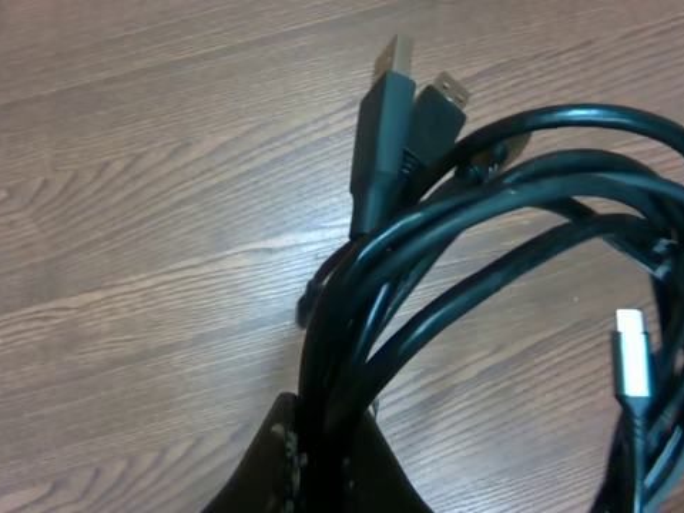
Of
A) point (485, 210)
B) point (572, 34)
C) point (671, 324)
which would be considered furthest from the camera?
point (572, 34)

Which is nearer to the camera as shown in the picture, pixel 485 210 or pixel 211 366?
pixel 485 210

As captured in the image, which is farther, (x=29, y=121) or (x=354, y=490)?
(x=29, y=121)

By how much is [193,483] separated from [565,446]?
35.4 cm

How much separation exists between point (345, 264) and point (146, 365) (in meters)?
0.406

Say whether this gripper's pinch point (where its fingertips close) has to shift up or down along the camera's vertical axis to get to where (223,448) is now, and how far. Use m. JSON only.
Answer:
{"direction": "down", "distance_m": 0.145}

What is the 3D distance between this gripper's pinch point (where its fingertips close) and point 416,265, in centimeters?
3.7

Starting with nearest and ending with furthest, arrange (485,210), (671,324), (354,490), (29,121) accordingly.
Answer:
(354,490)
(485,210)
(671,324)
(29,121)

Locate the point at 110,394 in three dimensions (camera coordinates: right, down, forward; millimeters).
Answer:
(-218, 129, 428)

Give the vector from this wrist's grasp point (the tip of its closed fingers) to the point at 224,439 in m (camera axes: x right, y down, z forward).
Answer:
(-0.107, 0.137, 0.333)

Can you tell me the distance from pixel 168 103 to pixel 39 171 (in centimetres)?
14.6

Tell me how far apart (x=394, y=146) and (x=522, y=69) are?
48.2 centimetres

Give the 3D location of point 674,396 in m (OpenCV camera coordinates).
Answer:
(0.090, 0.038, 0.125)

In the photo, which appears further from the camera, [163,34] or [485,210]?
[163,34]

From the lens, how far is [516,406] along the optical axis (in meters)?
0.450

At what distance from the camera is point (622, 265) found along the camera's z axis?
1.562 ft

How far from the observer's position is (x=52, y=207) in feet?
1.475

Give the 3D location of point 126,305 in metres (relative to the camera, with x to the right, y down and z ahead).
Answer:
(-0.208, 0.047, 0.440)

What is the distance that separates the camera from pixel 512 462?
442 millimetres

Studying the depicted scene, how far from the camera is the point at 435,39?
1.645 ft

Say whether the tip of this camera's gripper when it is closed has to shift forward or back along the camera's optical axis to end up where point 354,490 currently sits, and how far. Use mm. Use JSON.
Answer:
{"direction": "back", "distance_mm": 33}

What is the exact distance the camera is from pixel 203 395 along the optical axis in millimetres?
433

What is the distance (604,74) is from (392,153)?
0.527 metres

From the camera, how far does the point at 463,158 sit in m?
0.106

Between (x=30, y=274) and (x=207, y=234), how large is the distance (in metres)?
0.174

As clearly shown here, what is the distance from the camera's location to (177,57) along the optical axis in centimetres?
48.1

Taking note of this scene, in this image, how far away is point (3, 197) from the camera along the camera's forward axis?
448 mm
